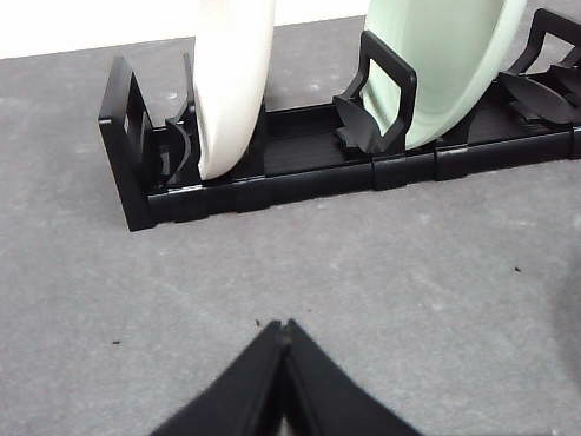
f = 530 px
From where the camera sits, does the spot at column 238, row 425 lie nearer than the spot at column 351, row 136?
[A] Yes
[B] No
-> A
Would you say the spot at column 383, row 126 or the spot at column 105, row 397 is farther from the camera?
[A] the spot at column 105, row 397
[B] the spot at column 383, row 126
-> B
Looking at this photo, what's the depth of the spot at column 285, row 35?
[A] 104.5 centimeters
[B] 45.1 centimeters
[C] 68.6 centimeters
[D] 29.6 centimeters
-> C
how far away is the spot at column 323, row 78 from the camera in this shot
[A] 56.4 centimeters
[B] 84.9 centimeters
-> A
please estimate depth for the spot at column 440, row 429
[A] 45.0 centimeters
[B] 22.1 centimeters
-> B
